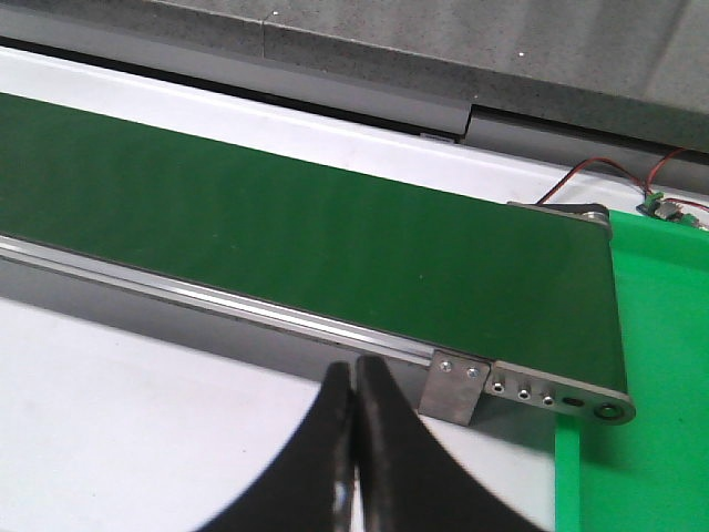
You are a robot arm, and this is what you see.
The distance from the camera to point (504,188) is 541 mm.
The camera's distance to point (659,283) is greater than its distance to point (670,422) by 95 mm.
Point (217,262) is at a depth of 348 mm.
